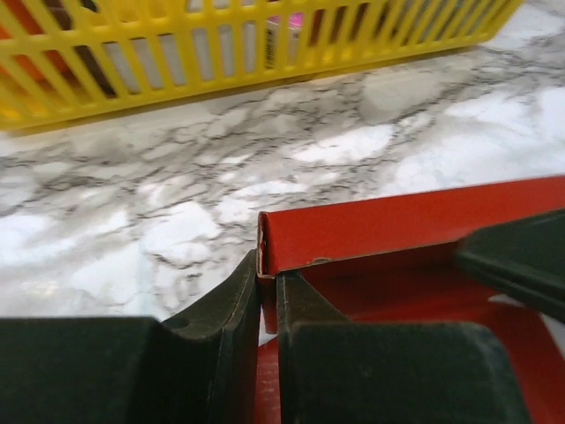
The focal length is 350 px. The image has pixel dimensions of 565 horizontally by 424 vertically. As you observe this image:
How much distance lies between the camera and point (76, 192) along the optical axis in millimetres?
207

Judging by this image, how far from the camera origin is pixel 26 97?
0.202 metres

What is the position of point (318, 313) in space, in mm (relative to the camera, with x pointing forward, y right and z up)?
(82, 8, -23)

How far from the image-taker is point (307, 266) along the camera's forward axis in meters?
0.109

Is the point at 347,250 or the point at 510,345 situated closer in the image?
the point at 347,250

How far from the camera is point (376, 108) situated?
0.832 feet

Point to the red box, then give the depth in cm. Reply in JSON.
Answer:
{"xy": [397, 221], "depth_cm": 12.2}

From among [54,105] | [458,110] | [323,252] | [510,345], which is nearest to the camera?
[323,252]

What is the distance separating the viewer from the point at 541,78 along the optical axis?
28.0 centimetres

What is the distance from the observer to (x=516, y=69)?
0.930ft

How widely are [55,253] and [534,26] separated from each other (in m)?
0.423

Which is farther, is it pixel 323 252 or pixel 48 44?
pixel 48 44

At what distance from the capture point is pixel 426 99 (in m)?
0.261

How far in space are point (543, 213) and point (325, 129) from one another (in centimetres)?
15.8

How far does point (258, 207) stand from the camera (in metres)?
0.210

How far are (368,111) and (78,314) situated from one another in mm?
223

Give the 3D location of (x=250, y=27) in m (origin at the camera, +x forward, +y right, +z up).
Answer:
(0.199, -0.020, 0.109)

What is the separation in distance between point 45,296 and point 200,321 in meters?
0.149
